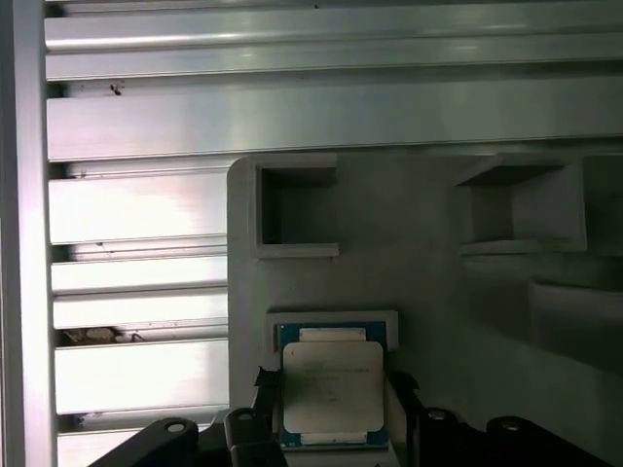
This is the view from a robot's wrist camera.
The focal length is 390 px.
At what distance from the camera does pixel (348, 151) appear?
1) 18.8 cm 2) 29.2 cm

1

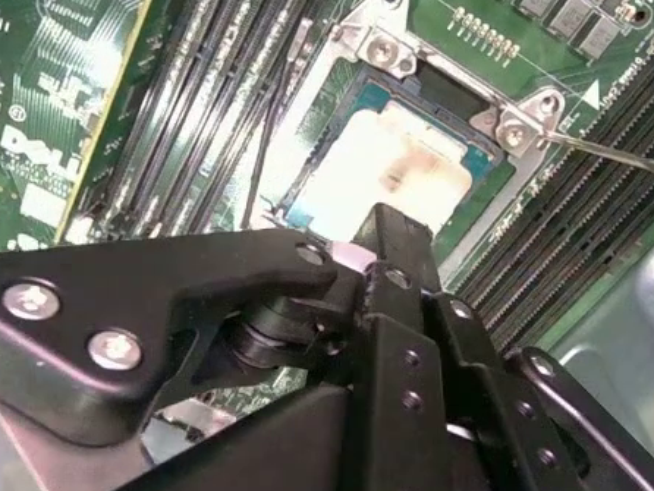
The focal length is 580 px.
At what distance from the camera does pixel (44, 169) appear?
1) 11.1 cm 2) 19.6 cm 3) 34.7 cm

2

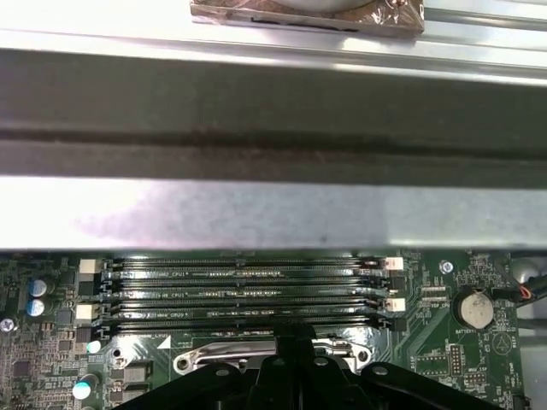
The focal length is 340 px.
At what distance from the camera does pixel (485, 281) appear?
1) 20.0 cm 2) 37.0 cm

1

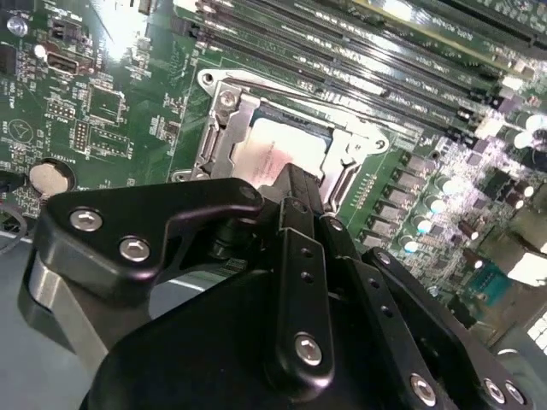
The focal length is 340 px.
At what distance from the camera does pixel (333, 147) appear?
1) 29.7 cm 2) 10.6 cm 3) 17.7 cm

3

